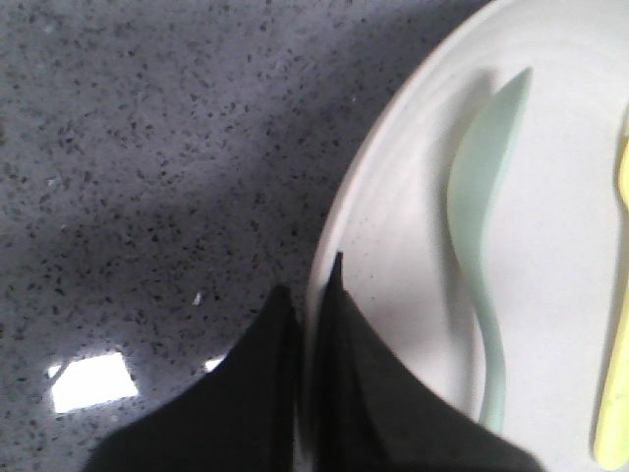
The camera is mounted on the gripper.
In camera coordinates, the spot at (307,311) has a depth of 5 in.
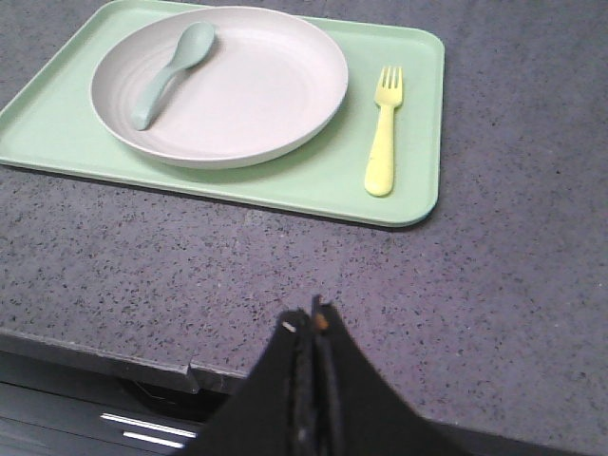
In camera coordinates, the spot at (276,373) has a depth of 3 in.
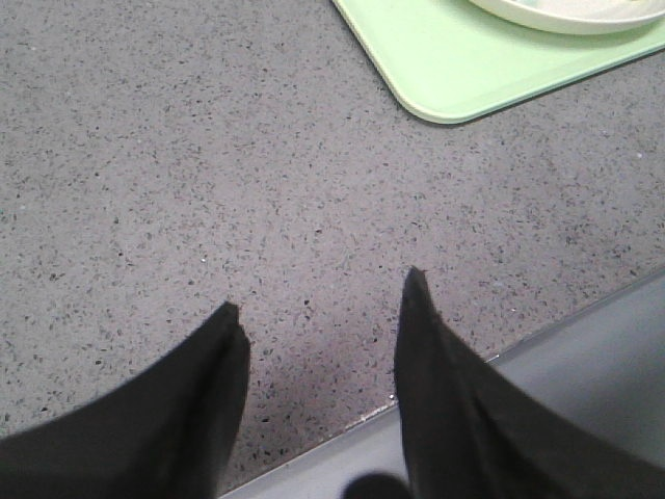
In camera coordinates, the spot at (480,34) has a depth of 14 in.
